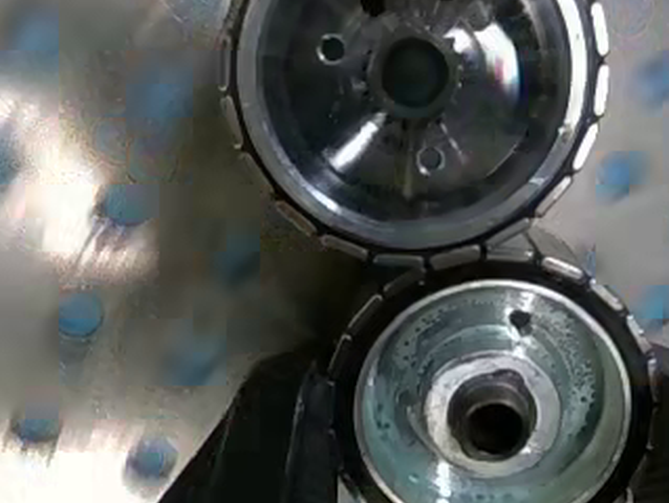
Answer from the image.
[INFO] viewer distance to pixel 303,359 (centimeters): 9.3
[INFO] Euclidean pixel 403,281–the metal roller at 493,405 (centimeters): 1.7
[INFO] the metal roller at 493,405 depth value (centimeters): 8.9
